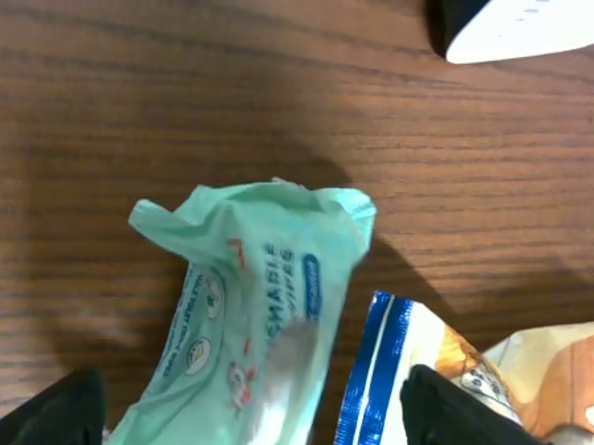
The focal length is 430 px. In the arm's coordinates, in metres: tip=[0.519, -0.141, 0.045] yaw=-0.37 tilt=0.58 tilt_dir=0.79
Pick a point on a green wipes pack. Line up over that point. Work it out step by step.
Green wipes pack: at (247, 318)
Where the gripper would land: (244, 390)
Offset right in the picture ≈ 0.000 m
Offset up in the picture ≈ 0.016 m
Picture right, in the arm's axes = (cos(yaw), sin(yaw)) = (cos(-0.37), sin(-0.37)) = (0.932, -0.362)
Picture up, in the arm's axes = (-sin(yaw), cos(yaw)) = (0.362, 0.932)
Move = offset right * picture right + offset up * picture up = 0.000 * (0.932, -0.362) + 0.016 * (0.362, 0.932) = (0.006, 0.015) m
New position = tip + move = (0.519, -0.141) + (0.006, 0.015) = (0.525, -0.126) m
Distance to move = sqrt(0.006^2 + 0.015^2) = 0.016 m
Lined up before the move (within 0.02 m)? 0.016 < 0.02, so yes
